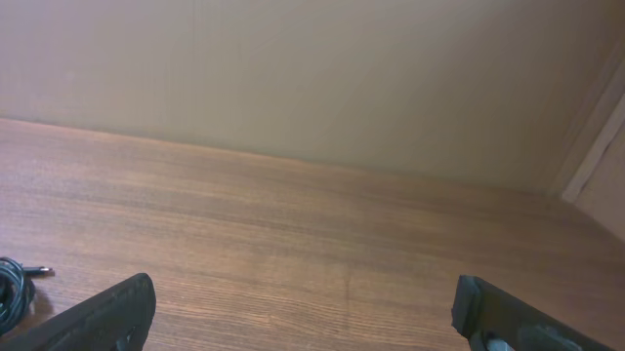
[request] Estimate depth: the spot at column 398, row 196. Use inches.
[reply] ~21.6 in
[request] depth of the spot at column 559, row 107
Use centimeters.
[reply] ~57.9 cm
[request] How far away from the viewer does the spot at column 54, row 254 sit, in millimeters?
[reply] ~326 mm
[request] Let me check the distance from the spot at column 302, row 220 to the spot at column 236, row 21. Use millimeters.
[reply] ~356 mm
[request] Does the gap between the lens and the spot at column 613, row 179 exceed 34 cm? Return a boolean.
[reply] True
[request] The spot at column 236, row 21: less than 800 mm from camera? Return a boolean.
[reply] True
